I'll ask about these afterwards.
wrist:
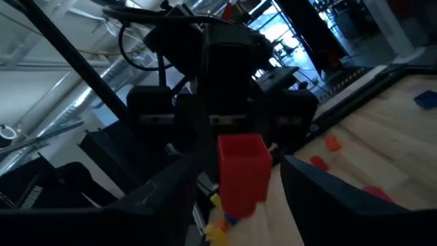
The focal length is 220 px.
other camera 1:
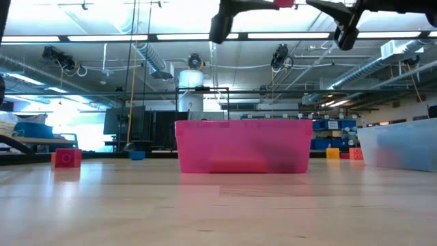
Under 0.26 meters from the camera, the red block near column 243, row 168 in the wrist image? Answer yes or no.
yes
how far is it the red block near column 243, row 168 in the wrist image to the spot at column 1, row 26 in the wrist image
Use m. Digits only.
3.60
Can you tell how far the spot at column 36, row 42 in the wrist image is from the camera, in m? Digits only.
2.77
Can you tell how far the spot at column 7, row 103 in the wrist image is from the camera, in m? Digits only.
3.45
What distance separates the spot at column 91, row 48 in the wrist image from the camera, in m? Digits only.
4.09
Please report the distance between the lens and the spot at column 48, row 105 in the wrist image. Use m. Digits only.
4.05
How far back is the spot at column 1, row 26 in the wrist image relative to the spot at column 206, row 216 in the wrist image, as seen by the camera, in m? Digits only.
1.77
